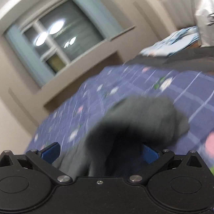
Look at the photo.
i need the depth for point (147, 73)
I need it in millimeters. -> I'd say 452 mm.
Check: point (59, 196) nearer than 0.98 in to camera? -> no
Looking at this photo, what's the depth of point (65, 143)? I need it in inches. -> Around 16.9 in.
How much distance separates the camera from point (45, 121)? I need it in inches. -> Estimated at 43.2 in.
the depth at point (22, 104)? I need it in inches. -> Its depth is about 62.2 in.
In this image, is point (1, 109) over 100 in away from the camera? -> no
